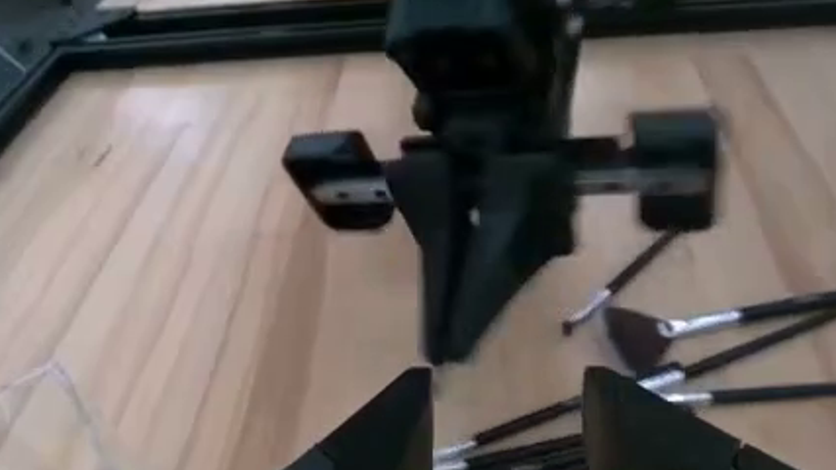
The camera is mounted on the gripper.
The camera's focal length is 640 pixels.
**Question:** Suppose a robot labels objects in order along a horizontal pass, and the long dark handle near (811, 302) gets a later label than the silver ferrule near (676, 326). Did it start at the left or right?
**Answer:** left

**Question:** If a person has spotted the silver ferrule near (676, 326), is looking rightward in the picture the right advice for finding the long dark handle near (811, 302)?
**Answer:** yes

